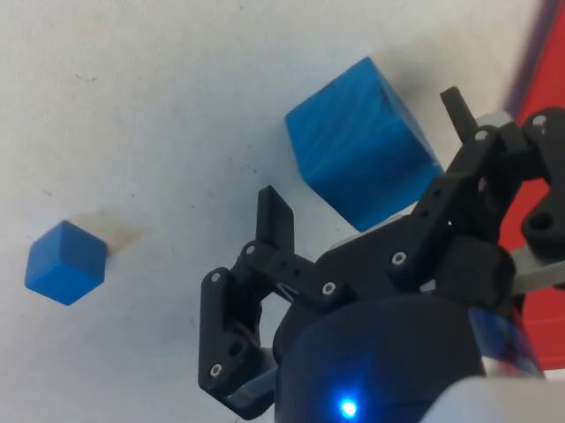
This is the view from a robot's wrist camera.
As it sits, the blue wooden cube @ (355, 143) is 5.2 cm tall.
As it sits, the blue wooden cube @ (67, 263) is 3.1 cm tall.
